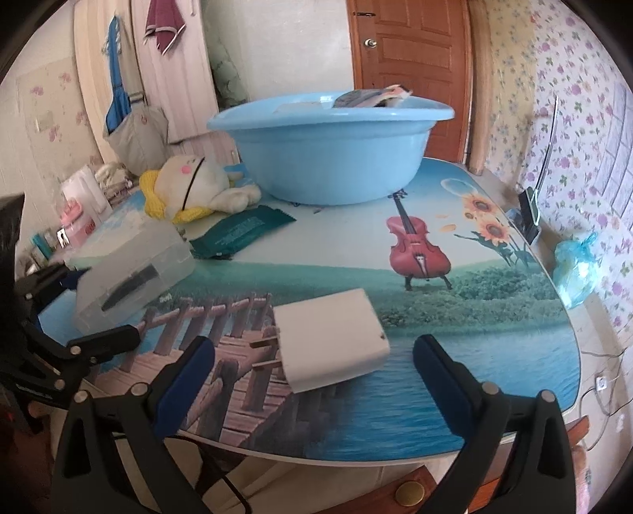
Width of the white charger please.
1: 0.9 inches 2: 3.4 inches 3: 1.8 inches 4: 0.5 inches
3
How far off is the white charger from whoever took this picture?
1: 3.8 inches 2: 1.9 inches
1
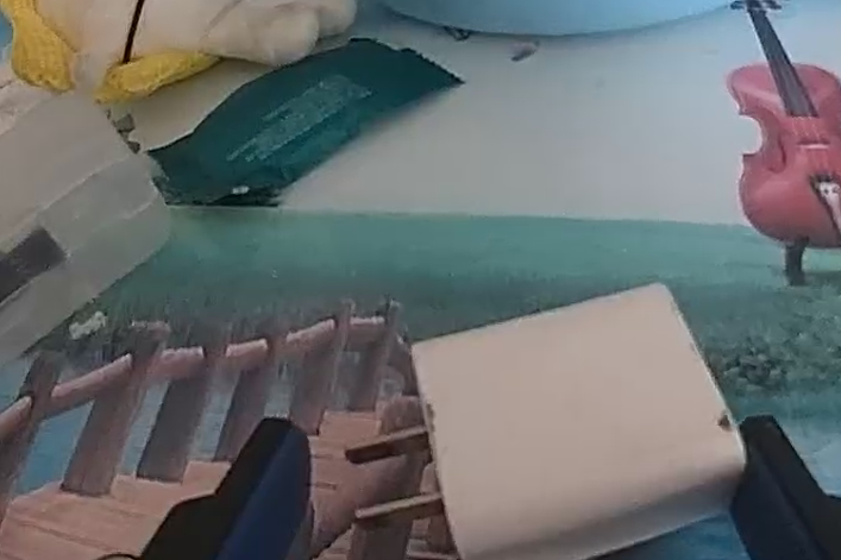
How far off is the white charger from whoever took this picture?
1: 1.4 inches 2: 4.1 inches 3: 2.4 inches
2
